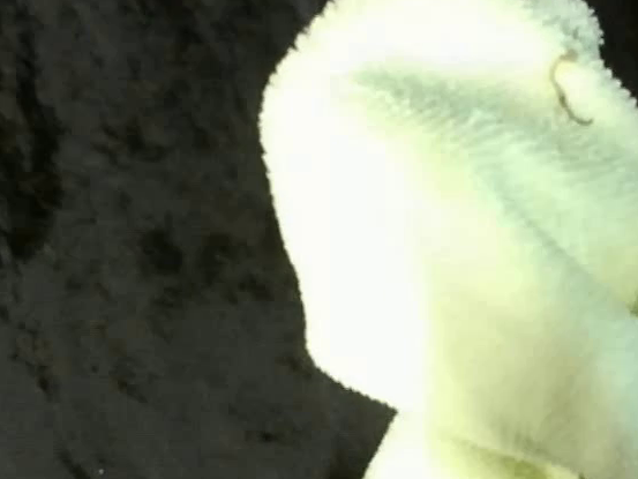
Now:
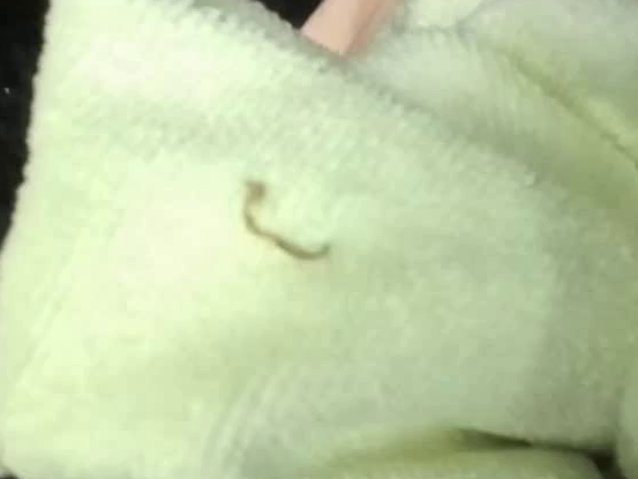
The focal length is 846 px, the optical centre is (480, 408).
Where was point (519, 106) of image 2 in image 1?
out of view
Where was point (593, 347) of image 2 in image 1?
out of view
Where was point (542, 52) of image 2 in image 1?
out of view
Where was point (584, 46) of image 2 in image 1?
out of view
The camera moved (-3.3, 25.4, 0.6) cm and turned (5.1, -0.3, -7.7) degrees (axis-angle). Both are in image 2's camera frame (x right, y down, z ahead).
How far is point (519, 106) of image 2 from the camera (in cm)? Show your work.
Same point in image 1: out of view, so can't triangulate
Depth ≈ 12.8 cm
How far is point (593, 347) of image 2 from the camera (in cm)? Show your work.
Same point in image 1: out of view, so can't triangulate
Depth ≈ 13.0 cm
